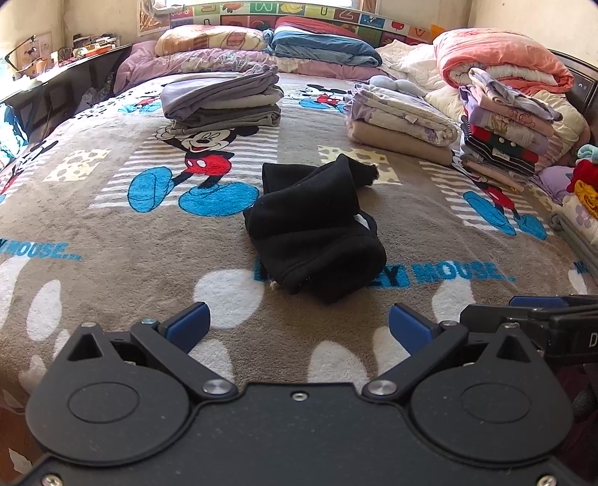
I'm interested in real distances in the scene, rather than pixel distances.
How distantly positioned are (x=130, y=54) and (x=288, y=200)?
74.07 inches

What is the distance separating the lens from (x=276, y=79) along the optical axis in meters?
0.58

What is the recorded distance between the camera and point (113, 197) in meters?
0.37

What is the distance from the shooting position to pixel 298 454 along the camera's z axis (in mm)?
41

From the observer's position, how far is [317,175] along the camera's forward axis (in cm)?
31.9

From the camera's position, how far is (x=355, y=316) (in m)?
0.27

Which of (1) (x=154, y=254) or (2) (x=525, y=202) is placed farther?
(2) (x=525, y=202)

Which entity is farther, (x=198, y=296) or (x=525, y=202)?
(x=525, y=202)

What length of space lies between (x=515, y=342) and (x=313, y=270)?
0.21m

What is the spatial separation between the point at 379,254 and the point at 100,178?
19.15 inches

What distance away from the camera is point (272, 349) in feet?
0.79

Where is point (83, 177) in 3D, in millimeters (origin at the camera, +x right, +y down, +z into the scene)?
(-420, -124, 411)

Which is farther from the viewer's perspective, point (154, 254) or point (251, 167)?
point (251, 167)

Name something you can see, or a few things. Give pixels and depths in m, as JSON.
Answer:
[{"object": "black garment", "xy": [314, 221], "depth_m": 0.295}, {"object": "brown cartoon-mouse blanket", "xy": [93, 232], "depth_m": 0.309}]

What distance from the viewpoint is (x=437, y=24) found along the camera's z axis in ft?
4.33

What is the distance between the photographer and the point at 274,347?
0.24 meters

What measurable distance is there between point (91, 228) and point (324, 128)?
523mm

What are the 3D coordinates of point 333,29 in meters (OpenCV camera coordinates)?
(0.199, -1.250, 1.293)
